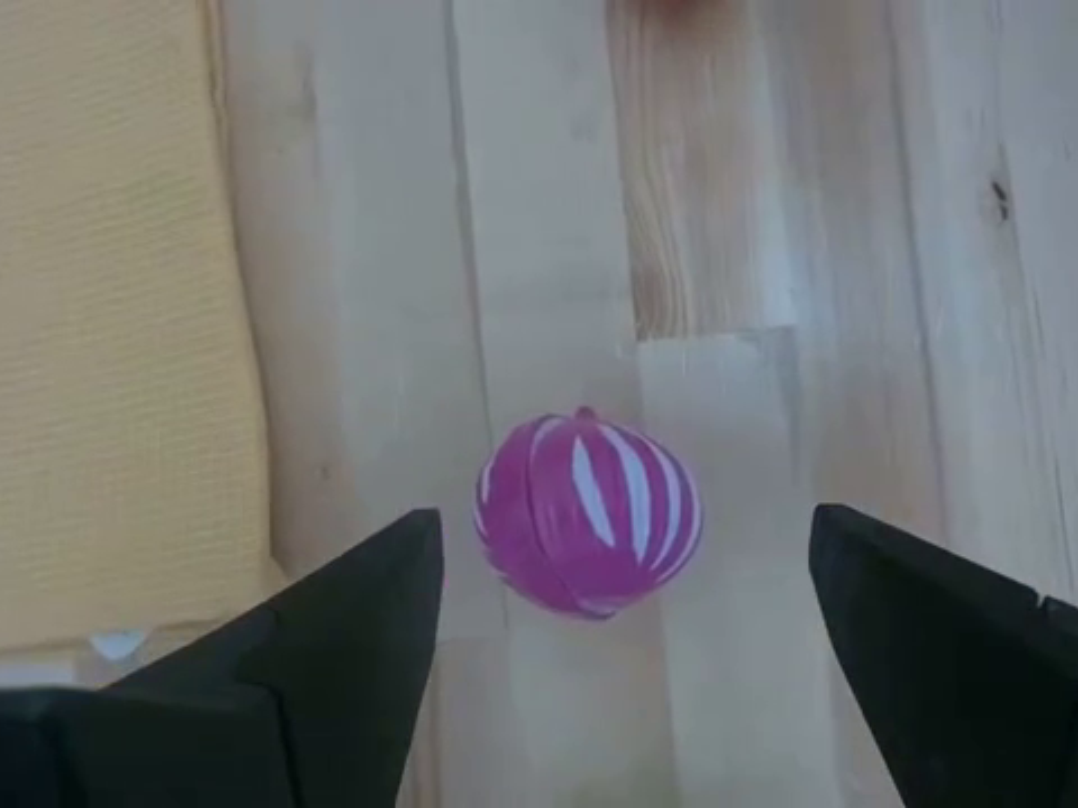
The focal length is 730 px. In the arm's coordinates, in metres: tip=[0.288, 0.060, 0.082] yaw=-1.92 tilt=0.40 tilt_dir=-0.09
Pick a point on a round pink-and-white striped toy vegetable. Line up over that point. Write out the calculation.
Round pink-and-white striped toy vegetable: at (587, 515)
Spot straight below the gripper: (634, 500)
Error right in the picture ≈ -0.010 m
Error up in the picture ≈ -0.002 m
Picture right, in the arm's axes = (cos(yaw), sin(yaw)) = (cos(-1.92), sin(-1.92)) = (-0.342, -0.940)
Picture up, in the arm's axes = (-sin(yaw), cos(yaw)) = (0.940, -0.342)
Move = error right × picture right + error up × picture up = -0.010 × (-0.342, -0.940) + (-0.002) × (0.940, -0.342) = (0.002, 0.010) m
Goal = tip + move = (0.288, 0.060) + (0.002, 0.010) = (0.290, 0.070) m
Length of the move = √(0.002² + 0.010²) = 0.010 m
Lined up before moving (within 0.02 m)? 0.010 < 0.02, so yes
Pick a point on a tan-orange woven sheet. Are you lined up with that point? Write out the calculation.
Tan-orange woven sheet: at (41, 315)
Spot straight below the gripper: (634, 500)
Error right in the picture ≈ -0.168 m
Error up in the picture ≈ 0.046 m
Picture right, in the arm's axes = (cos(yaw), sin(yaw)) = (cos(-1.92), sin(-1.92)) = (-0.342, -0.940)
Picture up, in the arm's axes = (-sin(yaw), cos(yaw)) = (0.940, -0.342)
Move = error right × picture right + error up × picture up = -0.168 × (-0.342, -0.940) + 0.046 × (0.940, -0.342) = (0.101, 0.142) m
Goal = tip + move = (0.288, 0.060) + (0.101, 0.142) = (0.389, 0.202) m
Length of the move = √(0.101² + 0.142²) = 0.174 m
Lined up (within 0.02 m)? 0.174 ≥ 0.02, so no
